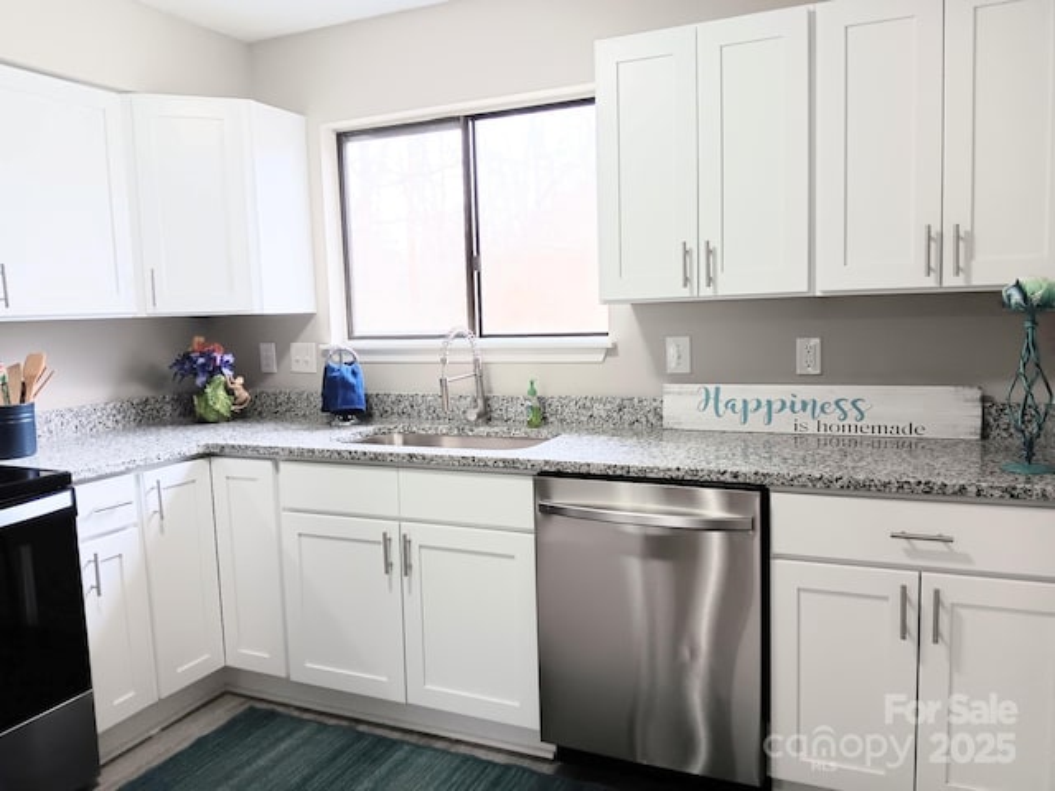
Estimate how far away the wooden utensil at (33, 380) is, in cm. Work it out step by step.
Endpoints: (34, 352), (31, 401)
Physical size ≈ 14.8 cm
Apparent size = √((34 - 31)² + (401 - 352)²) = 49 px
Focal length ≈ 830 px
Distance from the camera = focal length · physical size / apparent size = 830 · 14.8 / 49 = 250.7 cm
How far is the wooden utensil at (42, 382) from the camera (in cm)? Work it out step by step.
Endpoints: (53, 369), (29, 400)
Physical size ≈ 12.8 cm
Apparent size = √((53 - 29)² + (400 - 369)²) = 39 px
Distance from the camera = focal length · physical size / apparent size = 830 · 12.8 / 39 = 272.4 cm
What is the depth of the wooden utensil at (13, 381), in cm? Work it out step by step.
Endpoints: (13, 364), (13, 404)
Physical size ≈ 12.3 cm
Apparent size = 404 - 364 = 40 px
Distance from the camera = focal length · physical size / apparent size = 830 · 12.3 / 40 = 255.2 cm
